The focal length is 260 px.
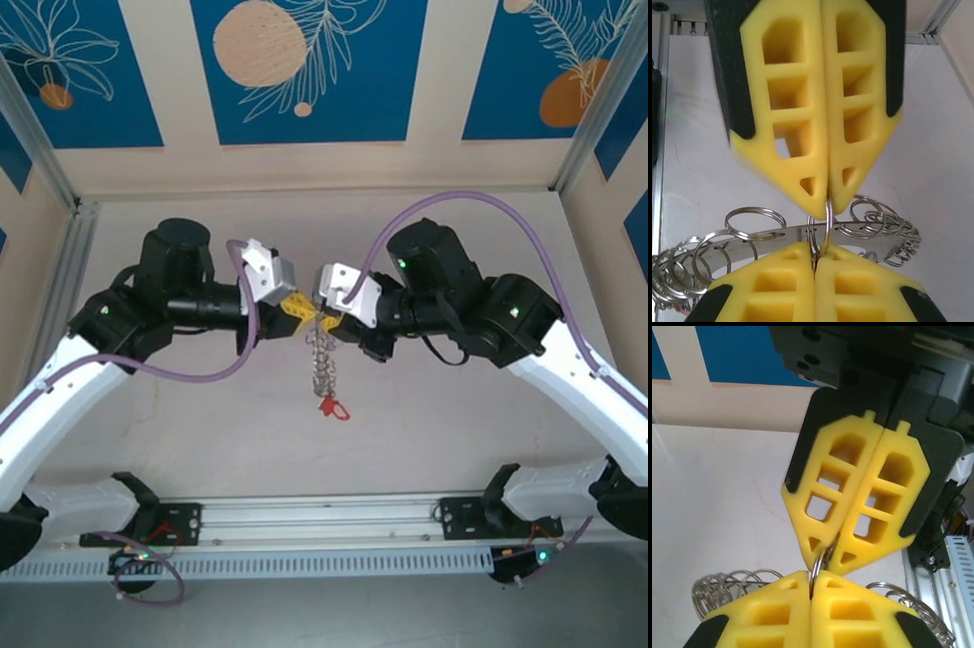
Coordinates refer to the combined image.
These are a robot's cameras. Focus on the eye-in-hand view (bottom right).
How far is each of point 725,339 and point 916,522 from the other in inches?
27.16

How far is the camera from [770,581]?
45.7cm

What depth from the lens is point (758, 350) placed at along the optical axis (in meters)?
0.634

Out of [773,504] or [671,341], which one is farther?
[671,341]

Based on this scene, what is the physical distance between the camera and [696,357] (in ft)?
2.175

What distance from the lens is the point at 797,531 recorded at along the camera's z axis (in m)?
0.101

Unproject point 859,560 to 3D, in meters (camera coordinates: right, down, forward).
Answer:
(0.017, 0.028, 0.101)

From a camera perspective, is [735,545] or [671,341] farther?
[671,341]

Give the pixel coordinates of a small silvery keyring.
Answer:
(819, 564)

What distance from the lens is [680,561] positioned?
48.1 centimetres

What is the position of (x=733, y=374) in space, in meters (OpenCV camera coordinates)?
(-0.208, -0.295, 0.683)

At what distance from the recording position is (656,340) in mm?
642

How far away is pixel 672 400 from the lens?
76.0 cm

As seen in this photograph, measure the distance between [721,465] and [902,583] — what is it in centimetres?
49.1

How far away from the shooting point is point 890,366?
87 millimetres

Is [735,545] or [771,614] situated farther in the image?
[735,545]

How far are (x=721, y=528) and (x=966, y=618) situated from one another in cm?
46.0
